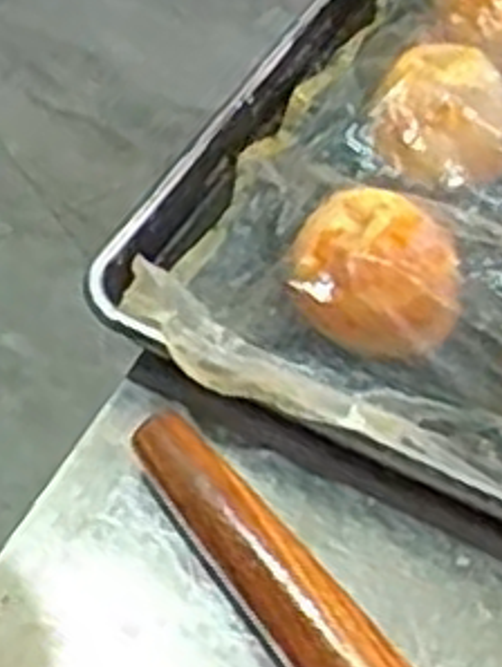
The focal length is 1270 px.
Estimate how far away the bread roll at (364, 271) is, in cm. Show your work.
Opposite edges: (288, 272), (460, 271)
Real size: about 7.5 cm
Apparent size = sqrt((460 - 288)^2 + (272 - 271)^2) = 172 px
Depth = focal length * real size / apparent size = 1270 * 7.5 / 172 = 55.4 cm
